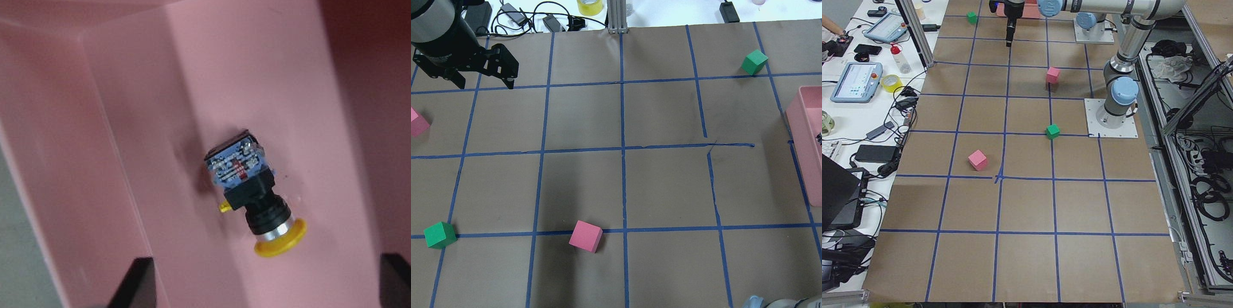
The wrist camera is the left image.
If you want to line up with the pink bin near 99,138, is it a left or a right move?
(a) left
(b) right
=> a
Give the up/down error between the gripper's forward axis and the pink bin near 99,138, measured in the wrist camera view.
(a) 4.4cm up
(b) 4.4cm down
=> a
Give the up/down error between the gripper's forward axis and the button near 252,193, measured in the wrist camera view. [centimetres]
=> 1.2cm up
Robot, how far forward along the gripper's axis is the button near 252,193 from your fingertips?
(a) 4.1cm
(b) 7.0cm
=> b
